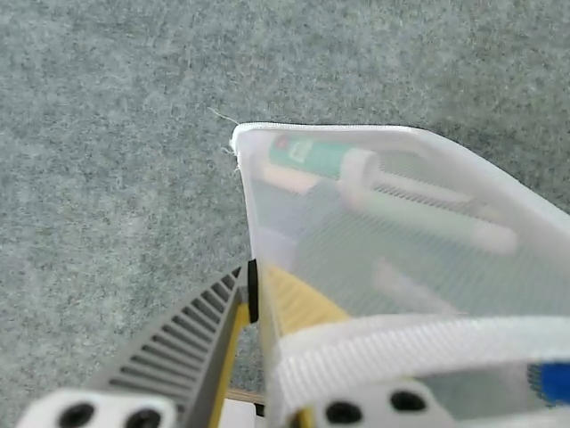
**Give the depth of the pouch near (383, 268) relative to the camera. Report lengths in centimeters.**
18.4 centimeters

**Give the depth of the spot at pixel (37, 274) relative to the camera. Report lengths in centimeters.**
24.9 centimeters

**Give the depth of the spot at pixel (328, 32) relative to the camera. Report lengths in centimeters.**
25.8 centimeters

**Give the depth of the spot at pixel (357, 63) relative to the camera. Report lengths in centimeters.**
26.1 centimeters

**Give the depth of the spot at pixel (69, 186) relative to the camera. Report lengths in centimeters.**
24.8 centimeters

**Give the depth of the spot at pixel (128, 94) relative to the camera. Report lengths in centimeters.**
24.8 centimeters

